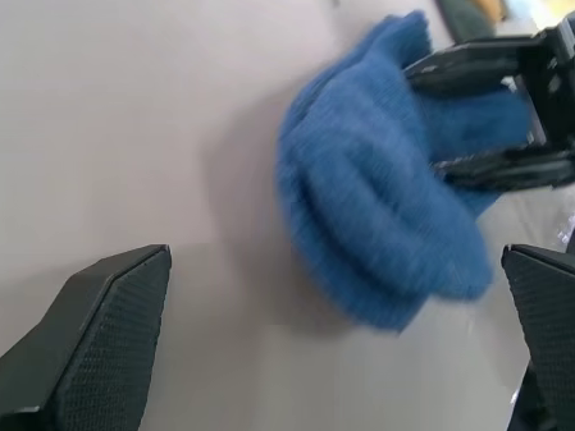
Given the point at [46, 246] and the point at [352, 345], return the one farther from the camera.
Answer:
the point at [352, 345]
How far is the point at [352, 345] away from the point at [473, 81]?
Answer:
13.8 cm
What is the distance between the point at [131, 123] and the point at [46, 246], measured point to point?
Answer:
3.7 cm
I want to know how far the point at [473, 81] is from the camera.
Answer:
21.8 cm
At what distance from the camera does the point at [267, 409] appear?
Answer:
11.4 cm
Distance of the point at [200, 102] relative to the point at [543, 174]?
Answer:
14.6 cm
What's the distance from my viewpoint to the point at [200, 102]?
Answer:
13.4 cm
